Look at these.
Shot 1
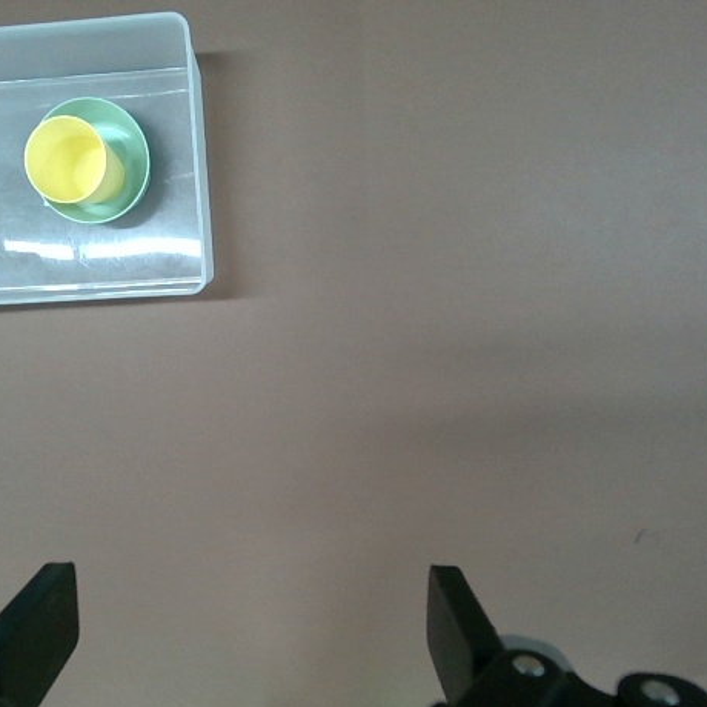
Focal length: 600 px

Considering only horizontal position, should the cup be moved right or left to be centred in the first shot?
Right.
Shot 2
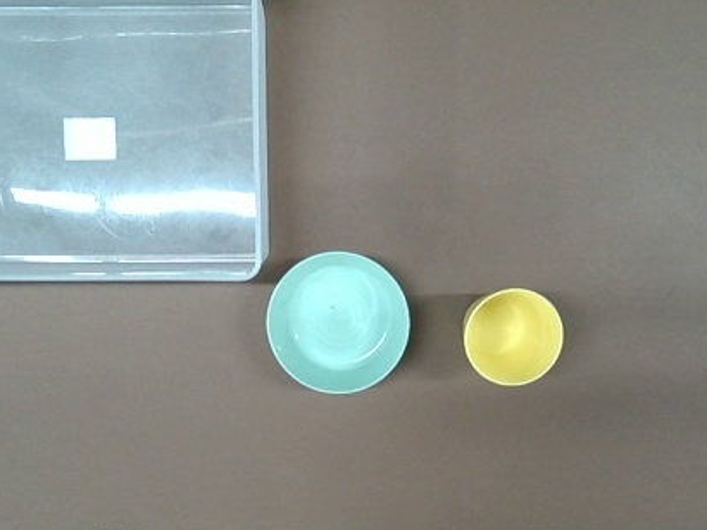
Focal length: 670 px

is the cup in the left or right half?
Right.
